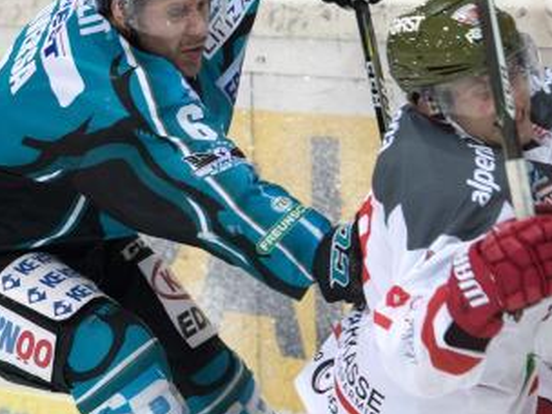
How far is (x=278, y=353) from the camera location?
9872 mm

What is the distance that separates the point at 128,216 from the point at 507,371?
107 centimetres

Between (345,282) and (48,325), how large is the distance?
0.97 meters

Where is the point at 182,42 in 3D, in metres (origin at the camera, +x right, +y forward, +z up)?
(-0.16, 7.71, 0.28)

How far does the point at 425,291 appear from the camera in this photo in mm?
6525

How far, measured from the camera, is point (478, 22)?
6820mm

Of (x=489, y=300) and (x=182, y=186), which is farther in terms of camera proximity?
(x=182, y=186)

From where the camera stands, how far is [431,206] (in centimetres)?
663

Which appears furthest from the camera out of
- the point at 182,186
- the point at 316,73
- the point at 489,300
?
the point at 316,73

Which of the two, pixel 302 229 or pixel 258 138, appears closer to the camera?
pixel 302 229

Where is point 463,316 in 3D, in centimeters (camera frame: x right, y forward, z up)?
(26, 624, -15)

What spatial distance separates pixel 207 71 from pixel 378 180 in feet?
5.10

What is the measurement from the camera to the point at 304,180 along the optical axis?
31.7ft

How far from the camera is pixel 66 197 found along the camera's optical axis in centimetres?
810

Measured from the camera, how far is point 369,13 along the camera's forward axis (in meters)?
8.51

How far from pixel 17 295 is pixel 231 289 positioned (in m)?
2.05

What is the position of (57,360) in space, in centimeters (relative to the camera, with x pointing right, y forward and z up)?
(-39, 791, -27)

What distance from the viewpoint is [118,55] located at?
7604 mm

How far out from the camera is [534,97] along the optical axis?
24.1 feet

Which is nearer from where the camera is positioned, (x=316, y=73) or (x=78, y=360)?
(x=78, y=360)

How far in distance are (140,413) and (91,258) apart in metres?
0.72

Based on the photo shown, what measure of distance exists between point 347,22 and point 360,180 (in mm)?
331

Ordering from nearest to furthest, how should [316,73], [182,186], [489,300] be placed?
1. [489,300]
2. [182,186]
3. [316,73]
